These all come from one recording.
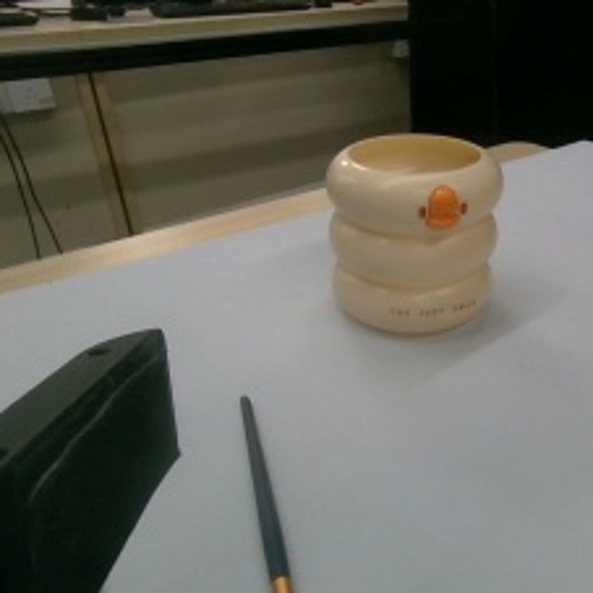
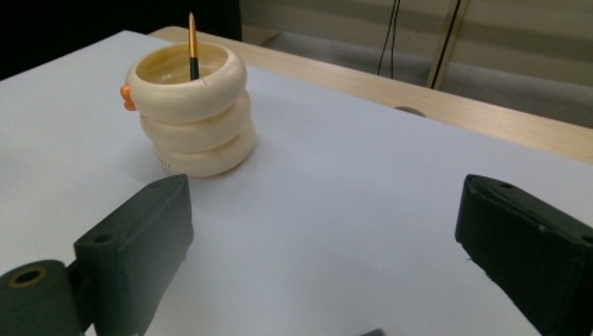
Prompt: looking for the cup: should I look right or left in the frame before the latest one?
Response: right

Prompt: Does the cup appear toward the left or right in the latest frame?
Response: left

